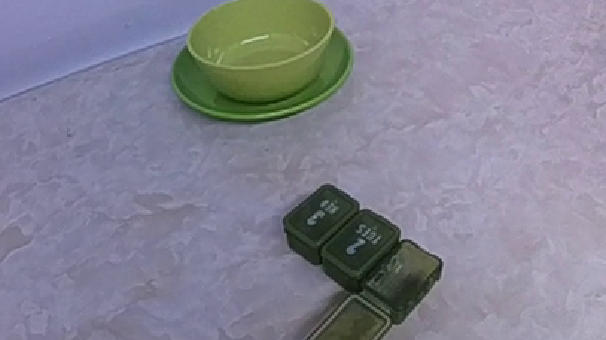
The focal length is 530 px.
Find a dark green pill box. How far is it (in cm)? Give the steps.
Location: (364, 249)
Opposite edges: (332, 279), (383, 218)
Span in the image = √((383 - 332)² + (279 - 218)²) = 80 px
True span ≈ 4.4 cm
Distance = focal length × true span / span in the image = 530 × 4.4 / 80 = 29.1 cm
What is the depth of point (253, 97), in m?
0.389
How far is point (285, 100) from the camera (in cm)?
39.6
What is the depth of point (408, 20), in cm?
47.4
